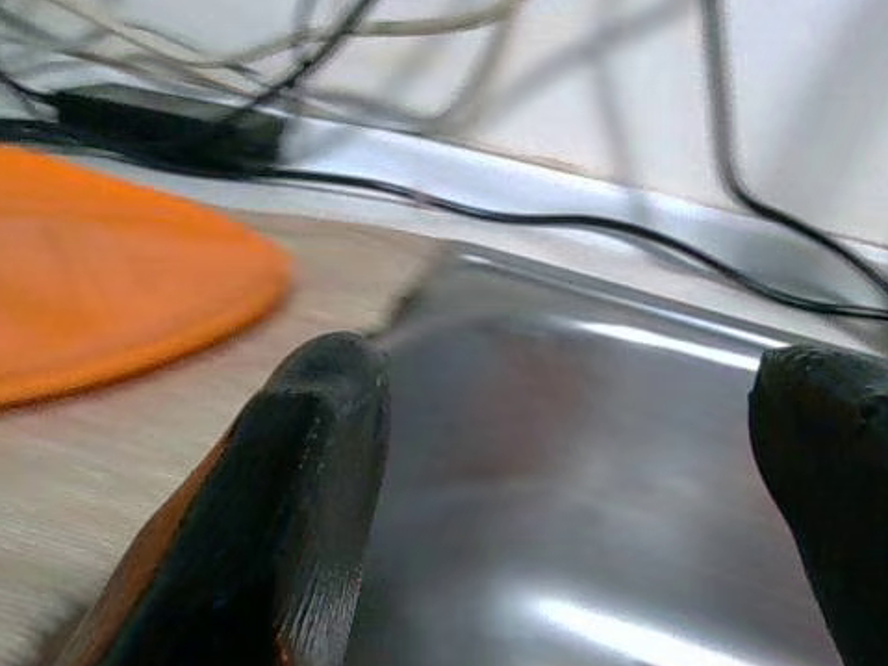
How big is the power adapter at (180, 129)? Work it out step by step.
Real size ≈ 14.7 cm
Edge pixels: (53, 104), (278, 149)
Size in pixels = √((278 - 53)² + (149 - 104)²) = 229 px
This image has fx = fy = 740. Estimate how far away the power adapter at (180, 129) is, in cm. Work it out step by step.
Depth = focal length · real size / size in pixels = 740 · 14.7 / 229 = 47.5 cm
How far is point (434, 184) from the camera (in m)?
0.457
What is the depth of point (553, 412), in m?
0.349
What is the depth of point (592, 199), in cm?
44.0
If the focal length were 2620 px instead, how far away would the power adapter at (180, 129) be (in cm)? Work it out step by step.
Depth = focal length · real size / size in pixels = 2620 · 14.7 / 229 = 168.2 cm
